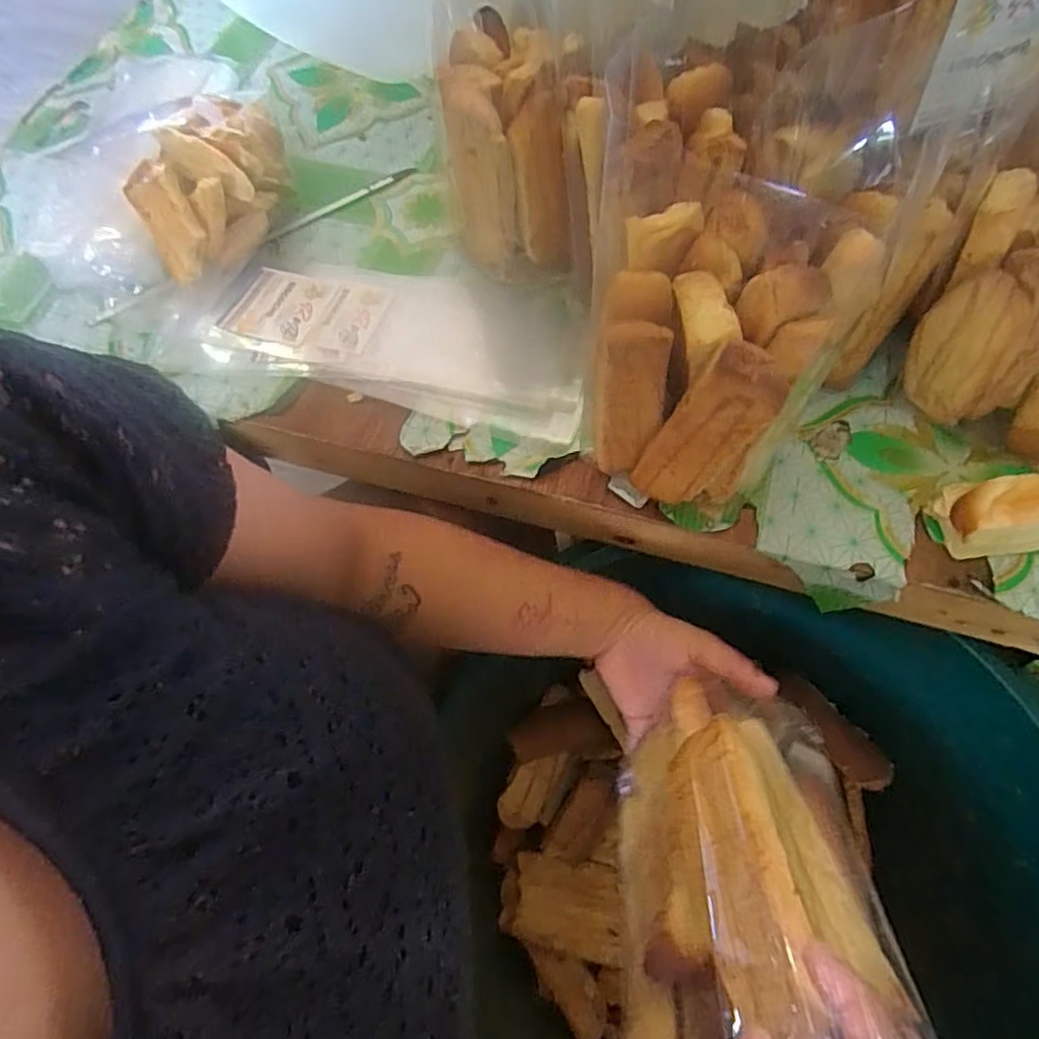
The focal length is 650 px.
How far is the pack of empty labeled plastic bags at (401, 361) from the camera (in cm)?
49.5
